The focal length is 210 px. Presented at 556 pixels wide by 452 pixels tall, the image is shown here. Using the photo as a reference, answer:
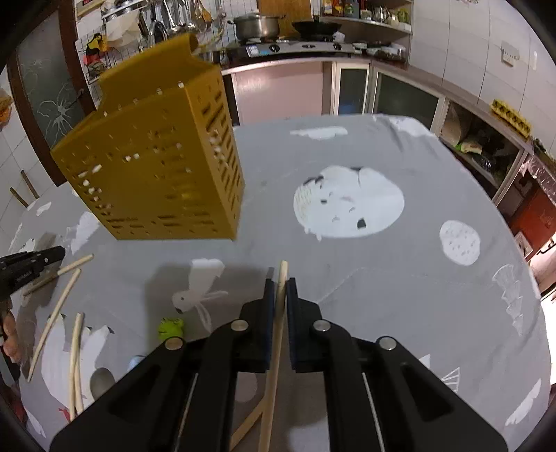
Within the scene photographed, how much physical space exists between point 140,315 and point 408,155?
13.67 inches

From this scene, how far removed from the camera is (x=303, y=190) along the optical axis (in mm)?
206

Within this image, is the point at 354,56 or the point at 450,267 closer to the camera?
the point at 450,267

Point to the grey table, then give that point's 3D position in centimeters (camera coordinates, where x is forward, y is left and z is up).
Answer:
[400, 285], at (14.1, -9.3, -4.4)

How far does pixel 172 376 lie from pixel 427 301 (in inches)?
6.65

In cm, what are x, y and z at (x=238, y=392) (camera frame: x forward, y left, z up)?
(10.6, 2.6, -10.5)

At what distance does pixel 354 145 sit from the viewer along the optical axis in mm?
252

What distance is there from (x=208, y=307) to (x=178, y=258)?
0.180ft

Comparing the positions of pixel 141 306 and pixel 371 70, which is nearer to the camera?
pixel 141 306

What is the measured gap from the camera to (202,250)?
0.175m

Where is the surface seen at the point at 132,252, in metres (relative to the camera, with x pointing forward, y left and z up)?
(0.179, 0.148, -0.024)

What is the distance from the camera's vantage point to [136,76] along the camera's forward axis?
12.0 cm

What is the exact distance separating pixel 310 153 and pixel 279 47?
0.970 m

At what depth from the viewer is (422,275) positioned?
0.143 meters

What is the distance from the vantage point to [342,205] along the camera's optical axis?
0.629 feet

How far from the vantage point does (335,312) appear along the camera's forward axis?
0.445 ft

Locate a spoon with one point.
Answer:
(101, 381)

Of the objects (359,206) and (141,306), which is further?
(359,206)

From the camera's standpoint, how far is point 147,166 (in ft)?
0.391
